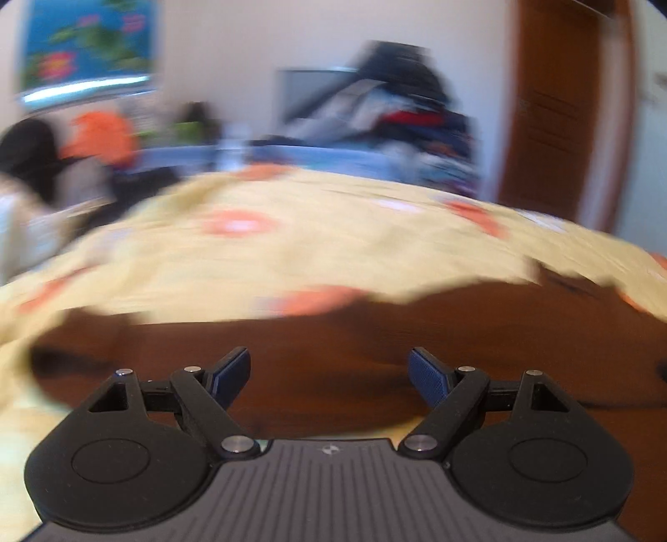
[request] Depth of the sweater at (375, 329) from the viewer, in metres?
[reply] approximately 0.250 m
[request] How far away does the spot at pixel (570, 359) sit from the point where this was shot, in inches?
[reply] approximately 8.5 in
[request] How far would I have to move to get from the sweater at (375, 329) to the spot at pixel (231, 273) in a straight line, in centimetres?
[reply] approximately 15.9 cm
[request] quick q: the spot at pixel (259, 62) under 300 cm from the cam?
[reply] yep
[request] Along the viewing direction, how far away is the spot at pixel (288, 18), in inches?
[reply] approximately 71.9 in
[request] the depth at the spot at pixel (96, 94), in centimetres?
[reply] approximately 132.8 cm
